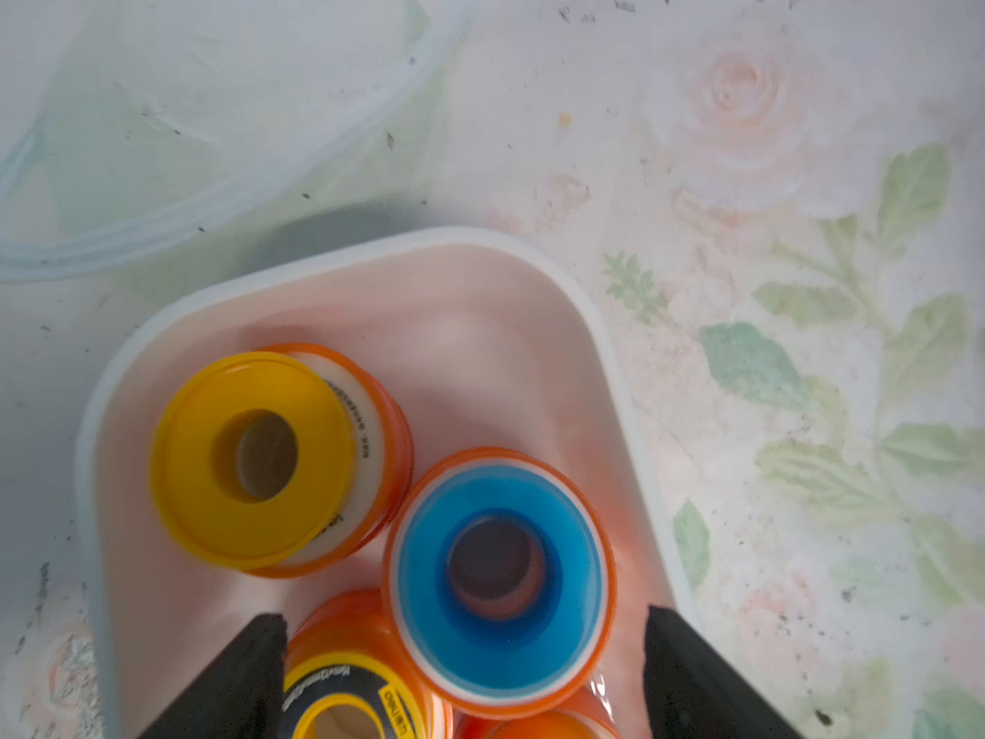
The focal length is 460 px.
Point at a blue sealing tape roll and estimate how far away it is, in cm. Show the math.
Location: (501, 665)
Opposite edges: (395, 619), (605, 542)
Size in the image = √((605 - 395)² + (619 - 542)²) = 224 px
Physical size ≈ 6.8 cm
Depth = focal length · physical size / size in the image = 460 · 6.8 / 224 = 14.0 cm
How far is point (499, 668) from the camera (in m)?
0.14
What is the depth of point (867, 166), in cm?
22.0
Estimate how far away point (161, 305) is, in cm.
21.0
